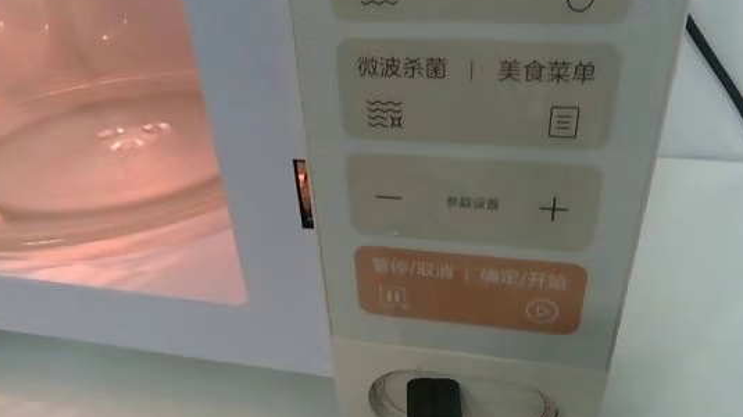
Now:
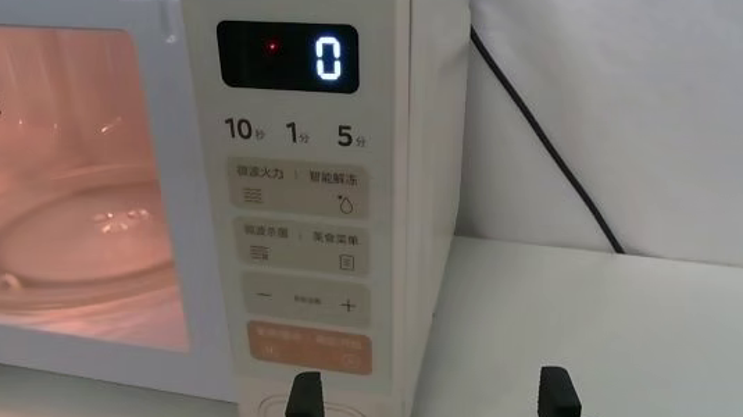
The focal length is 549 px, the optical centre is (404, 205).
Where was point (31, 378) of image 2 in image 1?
[28, 346]
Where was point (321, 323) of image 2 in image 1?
[495, 245]
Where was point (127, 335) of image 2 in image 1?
[152, 282]
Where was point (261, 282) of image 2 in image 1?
[387, 174]
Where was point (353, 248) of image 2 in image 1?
[581, 89]
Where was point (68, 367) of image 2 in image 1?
[74, 330]
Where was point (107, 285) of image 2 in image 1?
[121, 215]
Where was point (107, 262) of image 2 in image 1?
[119, 185]
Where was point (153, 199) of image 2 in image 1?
[175, 110]
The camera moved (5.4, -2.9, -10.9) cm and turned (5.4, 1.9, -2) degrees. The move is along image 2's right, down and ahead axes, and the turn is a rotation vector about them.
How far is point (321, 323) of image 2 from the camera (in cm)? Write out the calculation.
Same point in image 1: (495, 245)
Lens distortion: small
With the camera's turn undone = (495, 245) rotated by (-5.4, -1.9, 2) degrees = (475, 300)
Parallax in x = 475 - 321 = 154 px
Pixels from centre = 475 - 404 = 71 px
Depth = (focal length * move right - pixels from centre * move ahead) / parallax = (549 * 5.4 - 71 * (-10.9)) / 154 = (2964.6 - (-773.9)) / 154 = 3738.5 / 154 = 24.3 cm
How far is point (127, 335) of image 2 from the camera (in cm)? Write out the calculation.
Same point in image 1: (152, 282)
Lens distortion: small
With the camera's turn undone = (152, 282) rotated by (-5.4, -1.9, 2) degrees = (121, 328)
Parallax in y = 328 - 335 = -7 px, too small to triangulate
Estimated depth ≈ 32.0 cm
